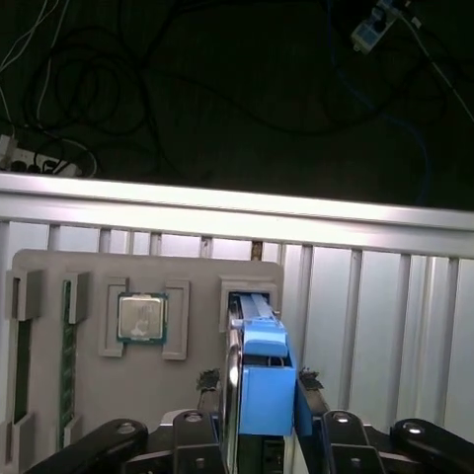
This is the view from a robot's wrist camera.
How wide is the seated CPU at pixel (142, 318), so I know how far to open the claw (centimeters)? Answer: 3.6 cm
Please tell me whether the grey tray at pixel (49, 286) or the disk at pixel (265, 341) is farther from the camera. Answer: the grey tray
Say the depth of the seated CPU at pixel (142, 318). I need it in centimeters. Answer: 28.8 cm
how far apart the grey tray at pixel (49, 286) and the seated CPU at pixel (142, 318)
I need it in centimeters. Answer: 7.7 cm
